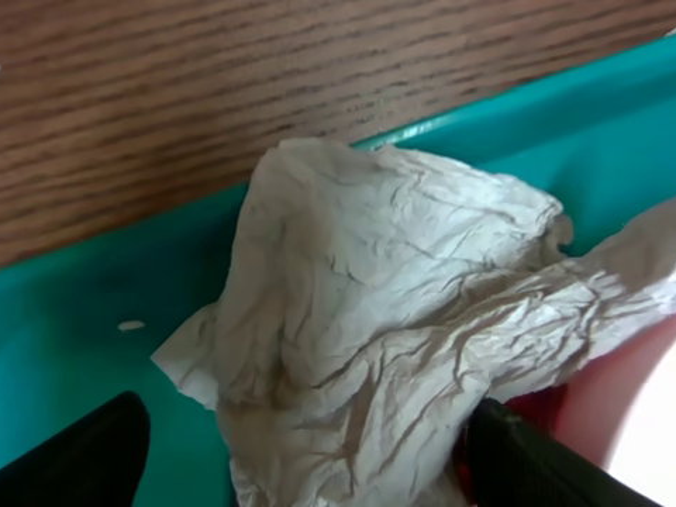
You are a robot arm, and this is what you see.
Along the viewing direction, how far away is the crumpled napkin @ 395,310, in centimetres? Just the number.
9.1
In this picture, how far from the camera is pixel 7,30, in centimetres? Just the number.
11.1
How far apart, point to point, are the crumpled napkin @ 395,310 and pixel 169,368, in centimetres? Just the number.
5.7
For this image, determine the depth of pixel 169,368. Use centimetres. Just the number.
10.8
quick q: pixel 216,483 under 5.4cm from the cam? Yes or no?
no
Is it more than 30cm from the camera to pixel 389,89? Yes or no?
no
